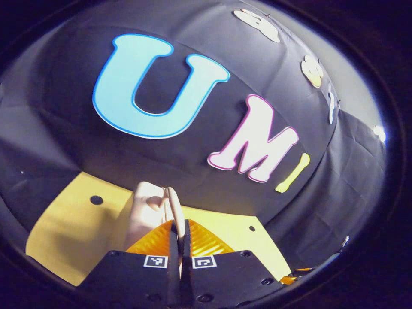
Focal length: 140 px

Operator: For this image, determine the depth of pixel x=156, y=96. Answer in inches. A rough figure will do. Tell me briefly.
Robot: 12 inches or so.
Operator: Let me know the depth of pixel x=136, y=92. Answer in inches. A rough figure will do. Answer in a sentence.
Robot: That's 11 inches.
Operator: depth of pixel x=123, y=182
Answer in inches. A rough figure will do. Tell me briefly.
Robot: About 19 inches from the camera.
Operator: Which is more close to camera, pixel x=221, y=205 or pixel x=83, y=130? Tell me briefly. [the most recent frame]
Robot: Pixel x=83, y=130.
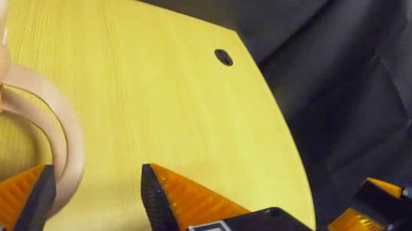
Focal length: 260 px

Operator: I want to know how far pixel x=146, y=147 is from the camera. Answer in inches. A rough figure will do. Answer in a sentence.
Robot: That's 12 inches.
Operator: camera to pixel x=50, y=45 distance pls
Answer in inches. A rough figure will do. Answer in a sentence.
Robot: The depth is 10 inches.
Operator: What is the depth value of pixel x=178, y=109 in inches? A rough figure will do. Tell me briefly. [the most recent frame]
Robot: Somewhere near 15 inches.
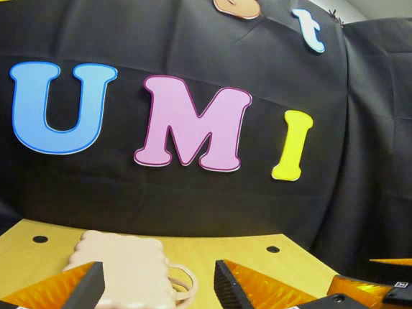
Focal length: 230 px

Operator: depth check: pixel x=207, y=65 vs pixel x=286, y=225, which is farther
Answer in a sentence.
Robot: Pixel x=286, y=225 lies farther out.
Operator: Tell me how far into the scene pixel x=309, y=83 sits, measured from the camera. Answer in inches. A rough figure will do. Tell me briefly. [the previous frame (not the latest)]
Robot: Roughly 28 inches from the viewpoint.
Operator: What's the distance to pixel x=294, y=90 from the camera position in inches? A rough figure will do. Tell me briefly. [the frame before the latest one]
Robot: Roughly 29 inches from the viewpoint.
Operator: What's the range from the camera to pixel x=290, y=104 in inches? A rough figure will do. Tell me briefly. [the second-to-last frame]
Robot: Roughly 31 inches from the viewpoint.
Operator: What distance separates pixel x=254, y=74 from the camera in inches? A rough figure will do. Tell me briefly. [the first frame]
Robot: Somewhere near 15 inches.
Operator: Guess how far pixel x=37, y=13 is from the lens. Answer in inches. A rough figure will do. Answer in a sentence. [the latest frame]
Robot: It's about 18 inches away.
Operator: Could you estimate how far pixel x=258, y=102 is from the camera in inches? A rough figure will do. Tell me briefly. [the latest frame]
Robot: Approximately 30 inches.
